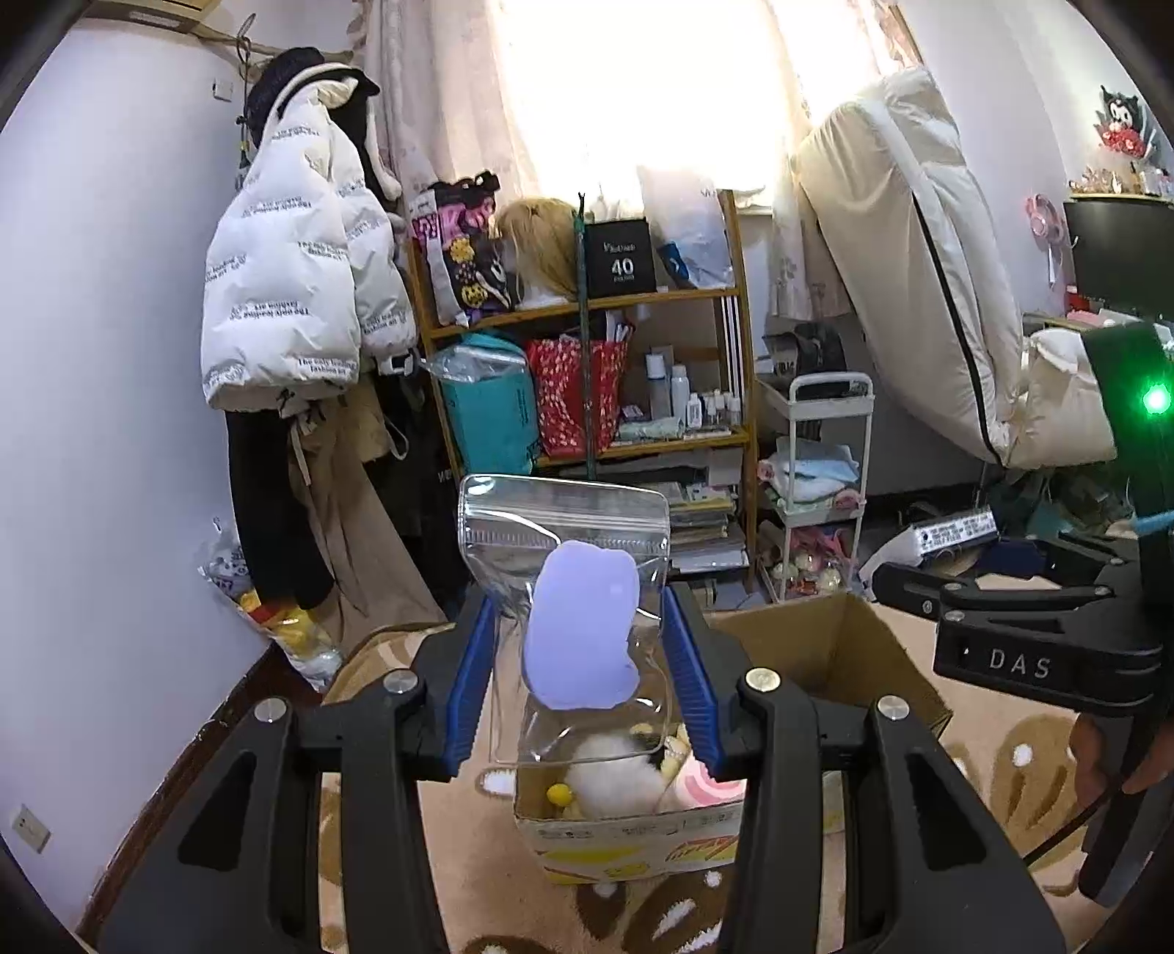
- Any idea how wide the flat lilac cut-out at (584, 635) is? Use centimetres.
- 2.7 centimetres wide.
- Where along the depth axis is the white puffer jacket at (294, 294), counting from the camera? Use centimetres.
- The depth is 56.4 centimetres.
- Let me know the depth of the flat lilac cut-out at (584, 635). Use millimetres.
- 112 millimetres or so.
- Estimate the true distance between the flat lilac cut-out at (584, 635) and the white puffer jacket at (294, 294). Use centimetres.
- Around 71.8 centimetres.
